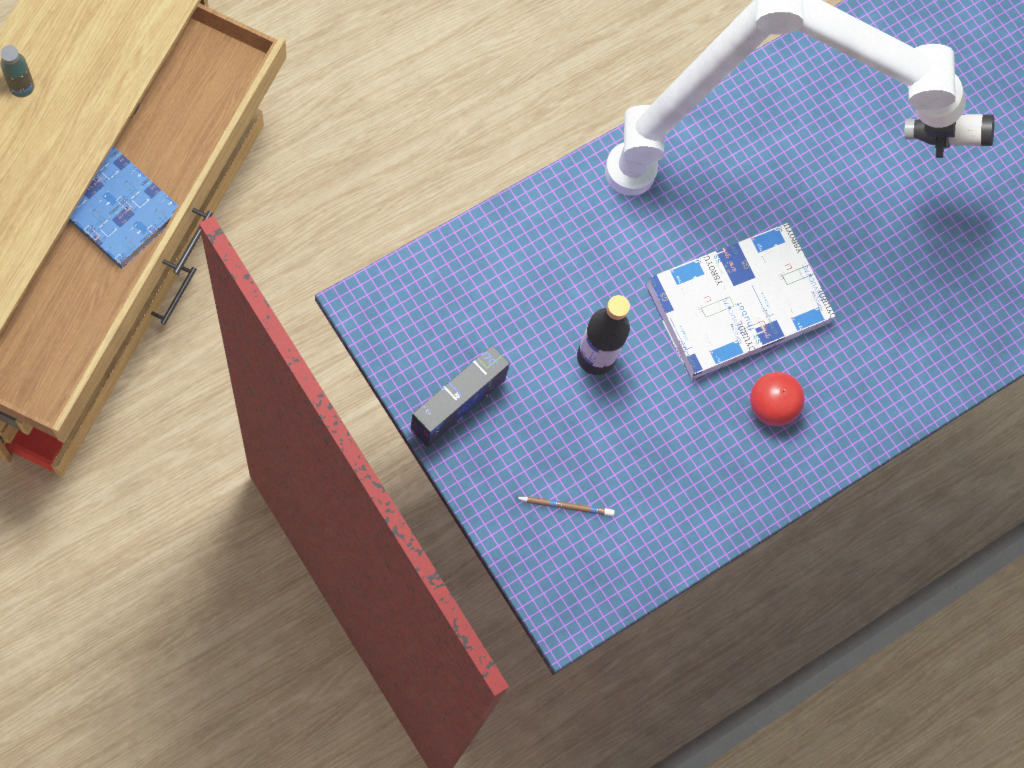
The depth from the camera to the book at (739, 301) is 2.73 m.
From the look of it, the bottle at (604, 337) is 2.57 m from the camera.
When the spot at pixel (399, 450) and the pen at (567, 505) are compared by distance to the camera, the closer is the pen at (567, 505).
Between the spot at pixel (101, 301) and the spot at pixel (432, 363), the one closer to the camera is the spot at pixel (432, 363).
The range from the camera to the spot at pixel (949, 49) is 2.36 m.
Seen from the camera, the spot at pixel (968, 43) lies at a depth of 2.94 m.
